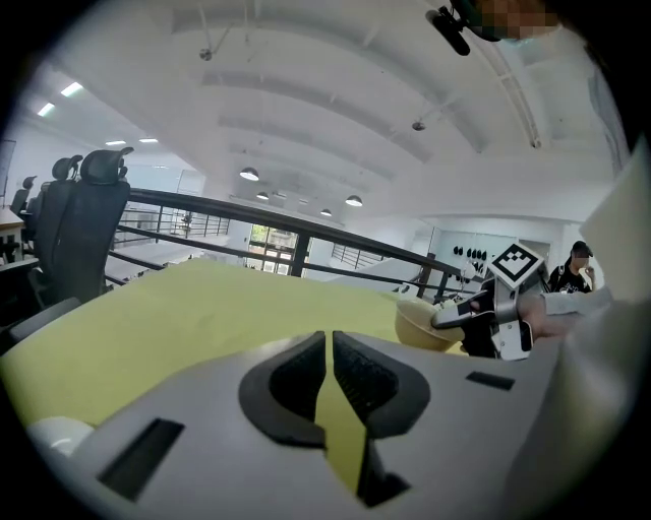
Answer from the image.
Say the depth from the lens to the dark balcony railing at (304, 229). 74.3 cm
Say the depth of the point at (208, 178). 394.2 cm
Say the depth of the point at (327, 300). 49.2 cm
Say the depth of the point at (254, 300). 36.1 cm
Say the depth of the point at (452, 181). 244.1 cm
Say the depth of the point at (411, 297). 59.8 cm
